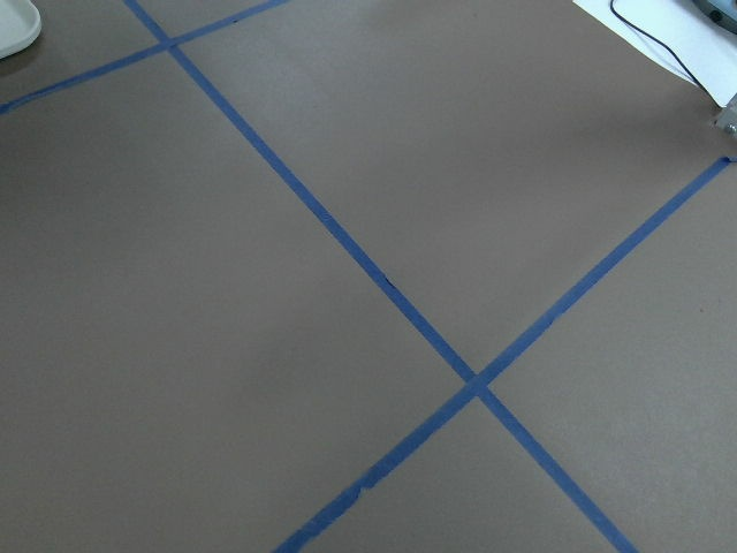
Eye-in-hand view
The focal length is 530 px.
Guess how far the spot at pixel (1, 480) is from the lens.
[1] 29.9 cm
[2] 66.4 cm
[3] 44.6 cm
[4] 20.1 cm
1
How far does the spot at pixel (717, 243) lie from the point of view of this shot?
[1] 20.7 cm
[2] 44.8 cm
2
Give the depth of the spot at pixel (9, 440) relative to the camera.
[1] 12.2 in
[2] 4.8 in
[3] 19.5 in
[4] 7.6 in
1
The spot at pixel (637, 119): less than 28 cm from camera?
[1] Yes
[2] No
2
